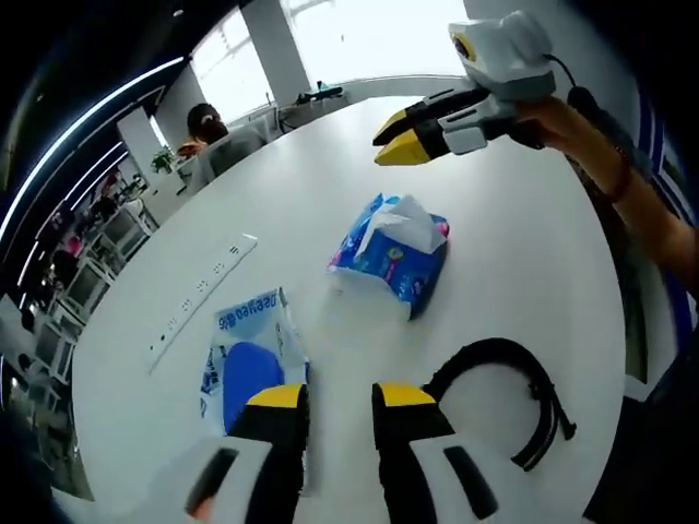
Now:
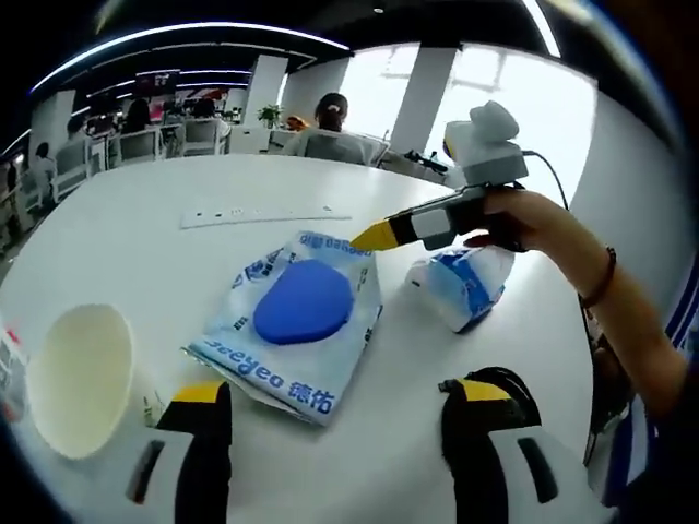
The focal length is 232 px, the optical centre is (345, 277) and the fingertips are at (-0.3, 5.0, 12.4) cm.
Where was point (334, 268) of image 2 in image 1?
[255, 341]
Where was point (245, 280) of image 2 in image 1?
[207, 399]
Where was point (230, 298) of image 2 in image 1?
[208, 427]
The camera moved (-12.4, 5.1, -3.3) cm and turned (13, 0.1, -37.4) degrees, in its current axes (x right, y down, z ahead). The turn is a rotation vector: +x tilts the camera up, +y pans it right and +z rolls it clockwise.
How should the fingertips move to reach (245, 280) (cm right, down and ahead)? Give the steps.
In image 1: (207, 399)
Lens distortion: too large to triangulate
Depth by eye: about 20.8 cm
Right of the camera: about -9.7 cm
Down from the camera: about 0.3 cm
Offset = (right, down, depth) - fingertips = (-9.7, 0.3, 20.8) - (-0.3, 5.0, 12.4) = (-9.4, -4.7, 8.4) cm
Would closing now pinch that exact spot? no
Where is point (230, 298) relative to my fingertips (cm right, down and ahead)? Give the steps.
In image 1: (208, 427)
Lens distortion: too large to triangulate
Depth by eye: about 18.2 cm
Right of the camera: about -9.9 cm
Down from the camera: about 1.9 cm
Offset = (right, down, depth) - fingertips = (-9.9, 1.9, 18.2) - (-0.3, 5.0, 12.4) = (-9.6, -3.1, 5.8) cm
Would closing now pinch that exact spot? no
